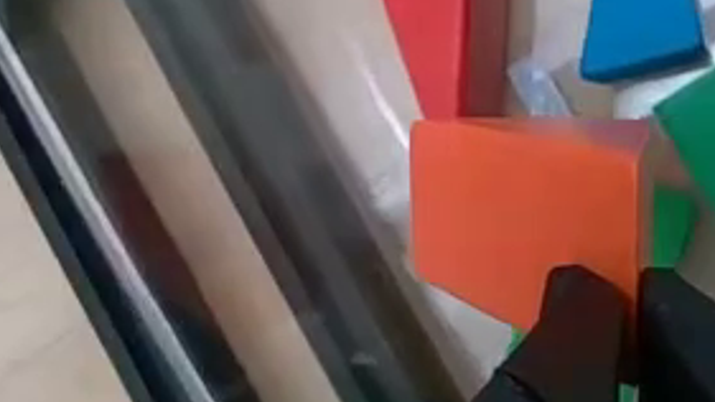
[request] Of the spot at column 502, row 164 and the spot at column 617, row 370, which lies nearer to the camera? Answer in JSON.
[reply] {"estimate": "spot at column 617, row 370"}
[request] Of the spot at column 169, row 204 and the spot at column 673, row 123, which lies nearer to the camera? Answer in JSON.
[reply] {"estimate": "spot at column 673, row 123"}
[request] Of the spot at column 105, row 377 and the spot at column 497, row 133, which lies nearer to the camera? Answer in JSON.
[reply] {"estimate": "spot at column 497, row 133"}
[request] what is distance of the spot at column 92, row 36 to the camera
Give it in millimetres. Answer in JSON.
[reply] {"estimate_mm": 251}
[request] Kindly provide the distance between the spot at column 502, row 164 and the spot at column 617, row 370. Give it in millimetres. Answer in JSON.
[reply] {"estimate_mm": 44}
